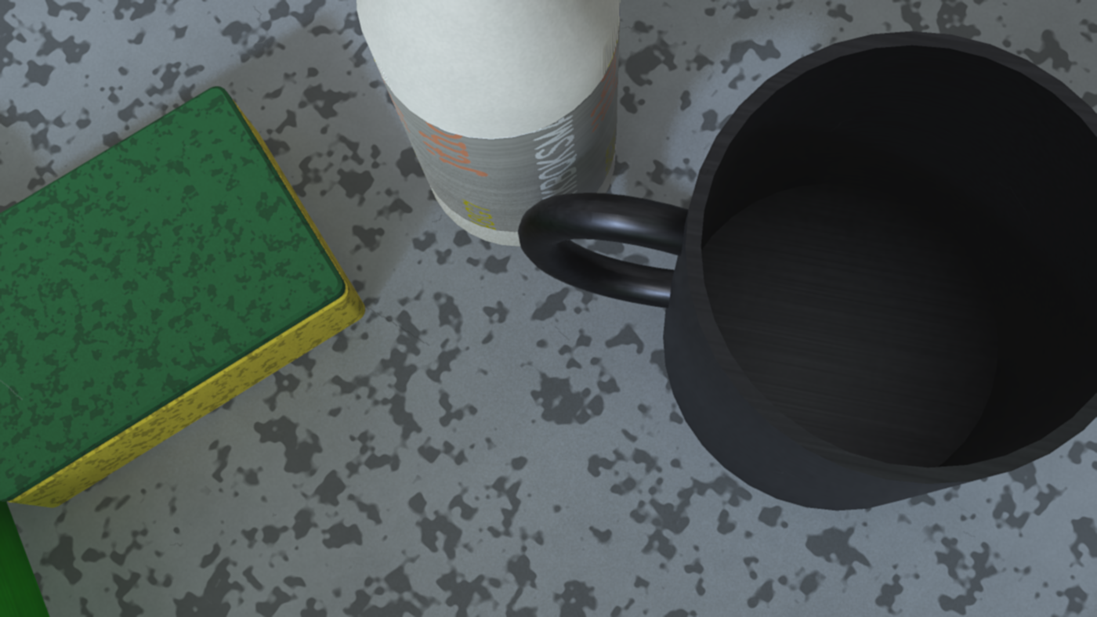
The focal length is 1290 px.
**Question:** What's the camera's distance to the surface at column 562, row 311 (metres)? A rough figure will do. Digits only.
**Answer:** 0.34

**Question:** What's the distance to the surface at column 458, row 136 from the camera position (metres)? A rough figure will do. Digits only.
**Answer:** 0.27

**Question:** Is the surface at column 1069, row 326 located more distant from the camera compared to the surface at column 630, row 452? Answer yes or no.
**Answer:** no

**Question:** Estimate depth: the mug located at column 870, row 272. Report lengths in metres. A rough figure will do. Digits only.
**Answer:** 0.34

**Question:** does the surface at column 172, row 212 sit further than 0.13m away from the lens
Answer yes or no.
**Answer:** yes

